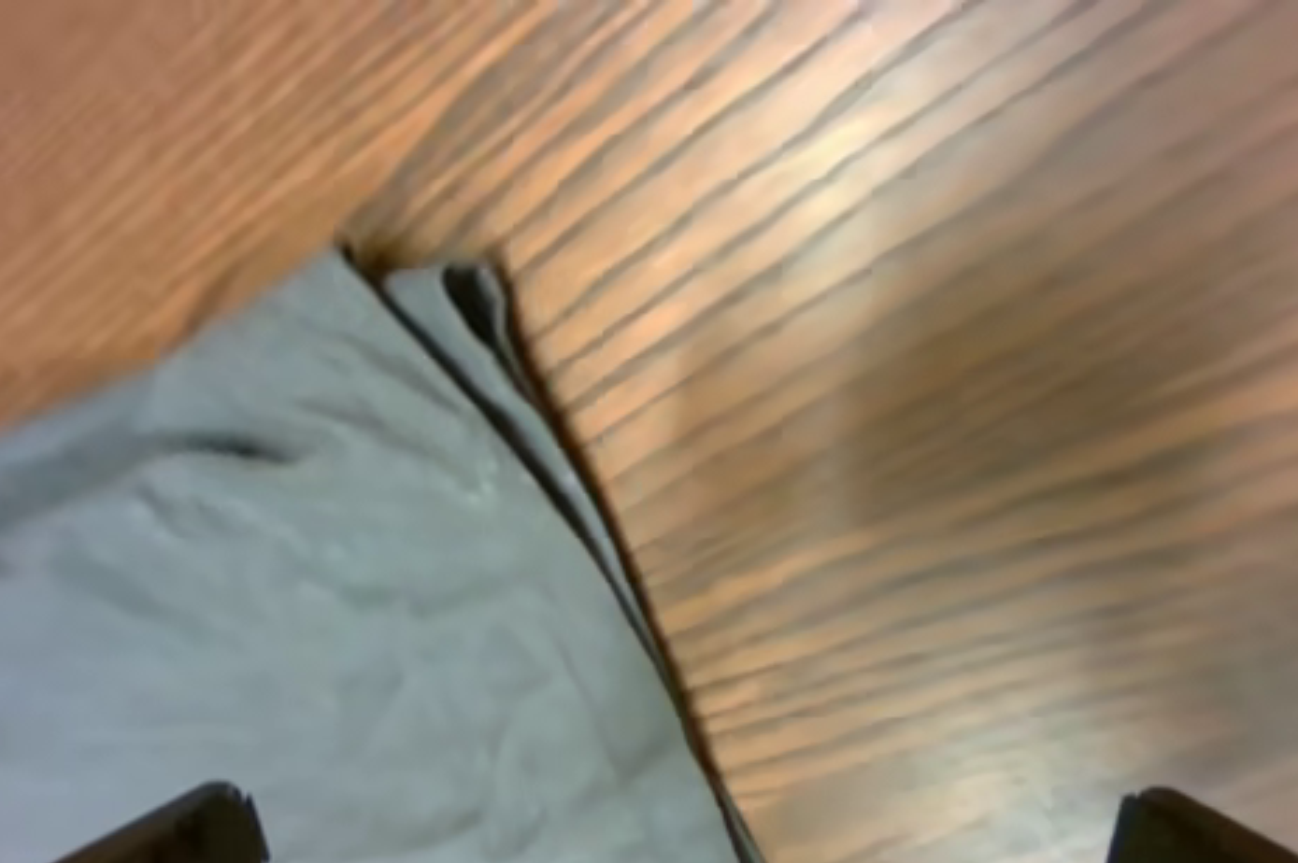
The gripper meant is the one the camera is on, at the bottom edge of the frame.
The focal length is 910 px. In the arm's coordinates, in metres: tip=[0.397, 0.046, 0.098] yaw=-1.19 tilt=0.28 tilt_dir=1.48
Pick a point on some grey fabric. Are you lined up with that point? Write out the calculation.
Grey fabric: at (264, 572)
Going straight down, the gripper lands at: (814, 517)
Gap right in the picture: about -0.144 m
Gap up in the picture: about -0.029 m
Picture right, in the arm's axes = (cos(yaw), sin(yaw)) = (cos(-1.19), sin(-1.19)) = (0.372, -0.928)
Picture up, in the arm's axes = (-sin(yaw), cos(yaw)) = (0.928, 0.372)
Move = gap right * picture right + gap up * picture up = -0.144 * (0.372, -0.928) + (-0.029) * (0.928, 0.372) = (-0.080, 0.123) m
Goal = tip + move = (0.397, 0.046) + (-0.080, 0.123) = (0.317, 0.169) m
Length of the move = sqrt((-0.080)^2 + 0.123^2) = 0.147 m
Lined up (within 0.02 m)? 0.147 >= 0.02, so no
